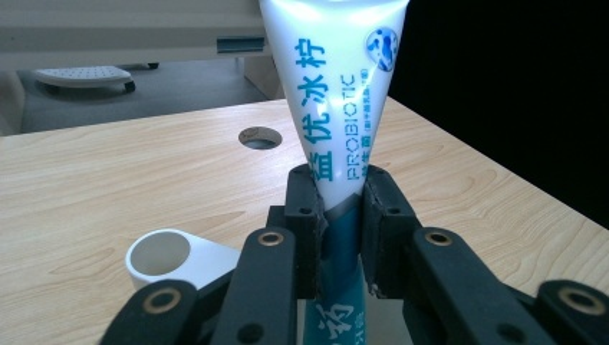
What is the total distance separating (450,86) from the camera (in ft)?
3.297

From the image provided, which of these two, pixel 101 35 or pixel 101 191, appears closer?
pixel 101 191

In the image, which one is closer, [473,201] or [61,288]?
[61,288]

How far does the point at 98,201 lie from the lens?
0.253 m

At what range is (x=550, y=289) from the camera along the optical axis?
5.9cm

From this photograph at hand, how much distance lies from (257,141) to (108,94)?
1.633 metres

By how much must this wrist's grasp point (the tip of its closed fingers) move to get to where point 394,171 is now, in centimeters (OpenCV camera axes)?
(8.8, -0.8, 22.6)

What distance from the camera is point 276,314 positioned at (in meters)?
0.051

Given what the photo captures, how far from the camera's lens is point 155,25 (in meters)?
1.153

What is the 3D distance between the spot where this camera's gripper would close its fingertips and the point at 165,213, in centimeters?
18.6

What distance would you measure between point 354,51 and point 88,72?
1898 millimetres

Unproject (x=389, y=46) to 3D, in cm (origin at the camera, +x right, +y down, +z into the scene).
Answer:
(2.2, -3.3, 8.0)

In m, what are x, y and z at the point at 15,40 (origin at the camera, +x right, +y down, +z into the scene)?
(-0.916, -0.416, 0.982)

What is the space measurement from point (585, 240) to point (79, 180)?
0.461m

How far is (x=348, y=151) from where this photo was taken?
0.086 meters

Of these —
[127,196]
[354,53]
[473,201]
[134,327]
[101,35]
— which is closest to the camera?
[134,327]

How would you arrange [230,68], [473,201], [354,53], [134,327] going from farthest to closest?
[230,68], [473,201], [354,53], [134,327]

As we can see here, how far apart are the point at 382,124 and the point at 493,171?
0.147 meters

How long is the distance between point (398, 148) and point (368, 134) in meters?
0.311

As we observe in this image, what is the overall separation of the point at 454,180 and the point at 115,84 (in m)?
1.755

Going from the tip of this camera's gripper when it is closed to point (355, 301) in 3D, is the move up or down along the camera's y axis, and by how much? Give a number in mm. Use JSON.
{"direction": "down", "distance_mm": 31}

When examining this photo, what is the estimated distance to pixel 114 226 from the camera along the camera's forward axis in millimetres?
235

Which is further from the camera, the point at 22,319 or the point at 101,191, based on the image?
the point at 101,191

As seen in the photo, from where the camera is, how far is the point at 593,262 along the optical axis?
0.875 ft

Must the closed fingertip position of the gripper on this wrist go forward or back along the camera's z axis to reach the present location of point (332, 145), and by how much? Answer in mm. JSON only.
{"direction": "back", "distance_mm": 28}

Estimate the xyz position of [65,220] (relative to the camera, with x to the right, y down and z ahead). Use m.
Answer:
(-0.181, 0.036, 0.233)

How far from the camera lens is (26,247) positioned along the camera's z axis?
0.212 meters
